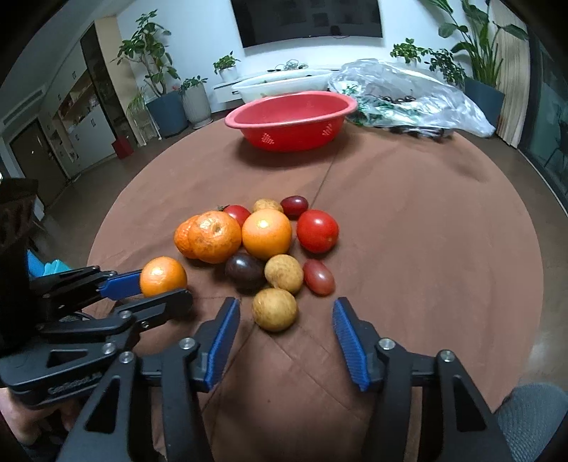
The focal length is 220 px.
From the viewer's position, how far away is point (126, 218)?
0.263 meters

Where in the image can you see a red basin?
(291, 122)

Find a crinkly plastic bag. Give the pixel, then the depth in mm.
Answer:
(408, 95), 311 mm

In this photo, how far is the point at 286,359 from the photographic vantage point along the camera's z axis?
0.397 feet

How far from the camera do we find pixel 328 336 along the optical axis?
0.414ft

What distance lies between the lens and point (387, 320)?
125mm

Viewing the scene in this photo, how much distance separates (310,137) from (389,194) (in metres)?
0.121

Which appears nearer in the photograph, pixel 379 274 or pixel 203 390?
pixel 203 390

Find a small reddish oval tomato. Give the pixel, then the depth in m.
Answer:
(318, 277), 0.139 m

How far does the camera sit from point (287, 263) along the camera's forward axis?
0.462ft

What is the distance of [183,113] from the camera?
1.949m

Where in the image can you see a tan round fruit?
[284, 273]

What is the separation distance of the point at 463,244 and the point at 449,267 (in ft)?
0.114

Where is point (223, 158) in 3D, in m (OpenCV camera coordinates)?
(-0.095, -0.137, 0.307)

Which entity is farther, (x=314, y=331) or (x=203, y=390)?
(x=314, y=331)

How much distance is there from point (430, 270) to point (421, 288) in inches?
0.74

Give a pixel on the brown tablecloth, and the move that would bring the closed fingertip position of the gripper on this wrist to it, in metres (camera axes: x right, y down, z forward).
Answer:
(426, 248), offset (0.115, -0.035, 0.022)

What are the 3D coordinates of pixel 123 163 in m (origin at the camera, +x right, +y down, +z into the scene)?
(-2.107, -1.092, 2.095)

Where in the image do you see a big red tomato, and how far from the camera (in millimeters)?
(317, 230), 151 millimeters

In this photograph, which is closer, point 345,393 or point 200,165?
point 345,393

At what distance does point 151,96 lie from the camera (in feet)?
5.761

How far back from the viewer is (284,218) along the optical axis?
0.514ft

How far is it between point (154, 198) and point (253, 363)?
0.906 feet
